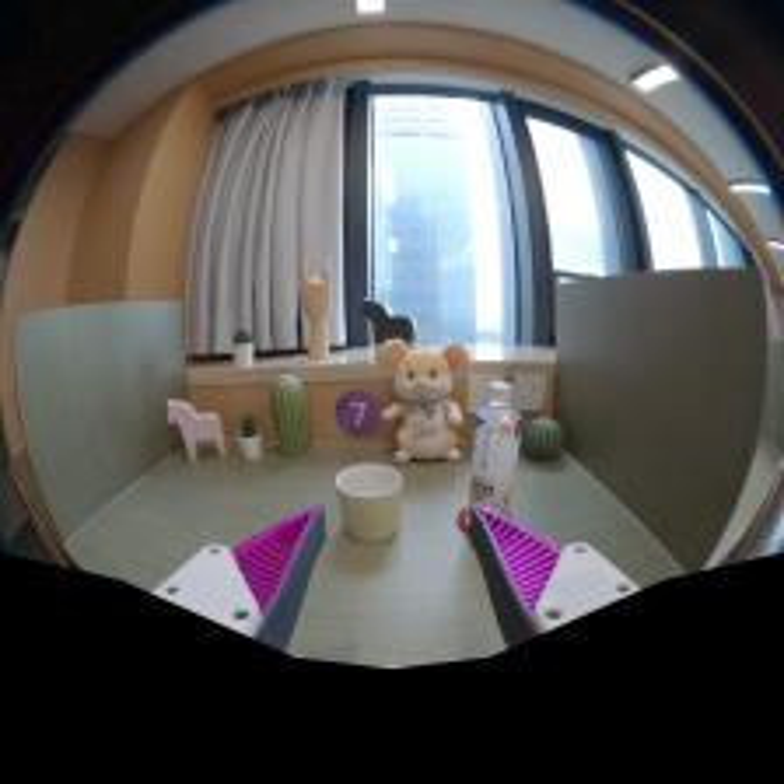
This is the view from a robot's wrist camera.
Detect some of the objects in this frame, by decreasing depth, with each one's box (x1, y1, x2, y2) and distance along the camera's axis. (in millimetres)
- gray curtain: [186, 77, 346, 357]; 870 mm
- wooden hand model: [298, 256, 332, 360]; 766 mm
- black horse figurine: [360, 301, 416, 343]; 754 mm
- round green cactus: [234, 329, 252, 346]; 715 mm
- small potted plant: [234, 329, 256, 368]; 714 mm
- small potted plant: [238, 413, 262, 458]; 645 mm
- green cactus figurine: [270, 374, 308, 458]; 644 mm
- mouse plush toy: [378, 340, 469, 462]; 633 mm
- pink horse figurine: [168, 399, 228, 462]; 610 mm
- round green cactus: [522, 416, 564, 462]; 599 mm
- white cup: [336, 462, 402, 542]; 452 mm
- plastic bottle: [469, 382, 522, 518]; 366 mm

